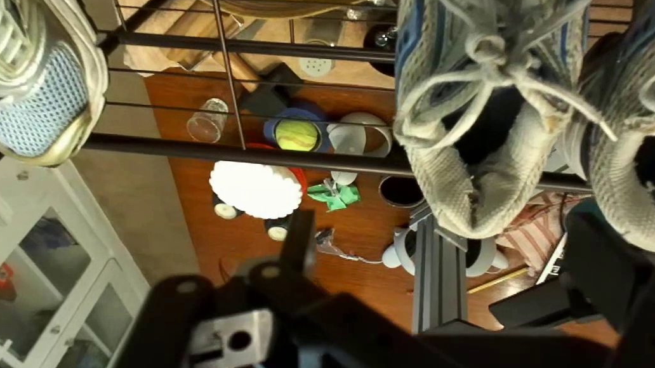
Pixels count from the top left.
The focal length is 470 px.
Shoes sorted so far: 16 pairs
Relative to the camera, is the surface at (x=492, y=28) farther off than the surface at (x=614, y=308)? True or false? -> true
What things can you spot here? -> Sneakers, a metal rack, a clear cup, a white cabinet, assorted household items
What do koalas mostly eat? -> Eucalyptus leaves
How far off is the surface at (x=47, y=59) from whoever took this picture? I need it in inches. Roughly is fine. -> It's about 11 inches away.
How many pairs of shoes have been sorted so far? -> So far, 16 pairs of shoes have been sorted.
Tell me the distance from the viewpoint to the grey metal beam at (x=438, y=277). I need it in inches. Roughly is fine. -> Estimated at 28 inches.
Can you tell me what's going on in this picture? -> Worn sneakers sit on a dark metal rack, with an assortment of household items on a wooden surface beyond it and a white glass-fronted cabinet off to the side.
